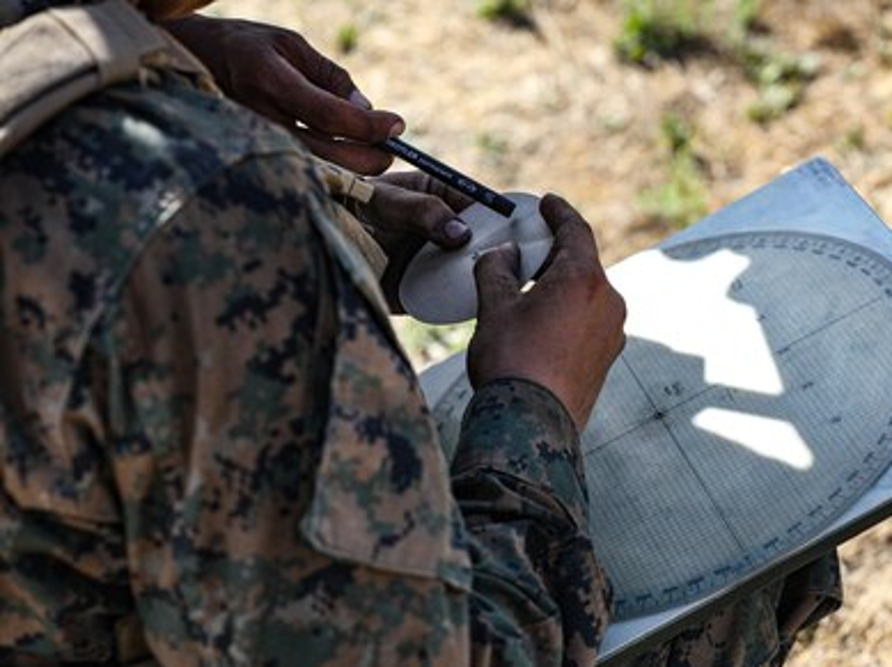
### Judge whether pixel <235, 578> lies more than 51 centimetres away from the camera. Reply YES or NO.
YES.

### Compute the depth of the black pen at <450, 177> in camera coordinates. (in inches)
Around 56.3 inches.

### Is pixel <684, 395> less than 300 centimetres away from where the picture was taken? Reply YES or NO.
YES.

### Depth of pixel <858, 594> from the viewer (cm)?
Around 181.6 centimetres.

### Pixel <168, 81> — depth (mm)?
Around 1164 millimetres.

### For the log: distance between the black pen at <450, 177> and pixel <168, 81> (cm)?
Around 29.5 centimetres.

